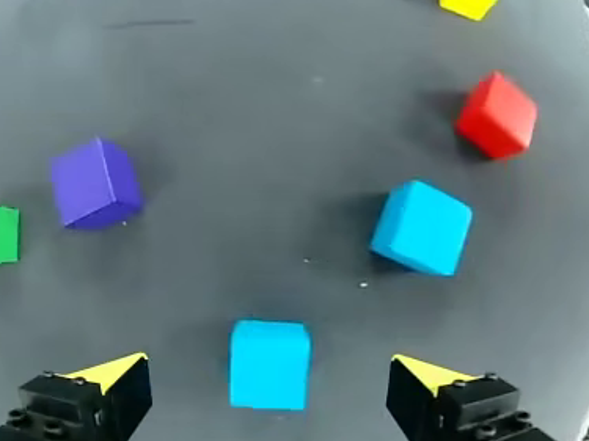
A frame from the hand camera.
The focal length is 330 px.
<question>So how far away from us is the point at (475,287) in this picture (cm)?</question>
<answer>15.2 cm</answer>
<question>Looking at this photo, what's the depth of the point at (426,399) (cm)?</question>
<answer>7.8 cm</answer>
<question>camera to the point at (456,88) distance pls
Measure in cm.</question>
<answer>16.1 cm</answer>
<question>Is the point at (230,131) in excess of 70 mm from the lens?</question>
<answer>yes</answer>
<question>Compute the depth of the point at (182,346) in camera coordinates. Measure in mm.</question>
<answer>142 mm</answer>
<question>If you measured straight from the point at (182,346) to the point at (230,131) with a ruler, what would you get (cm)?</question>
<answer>10.5 cm</answer>
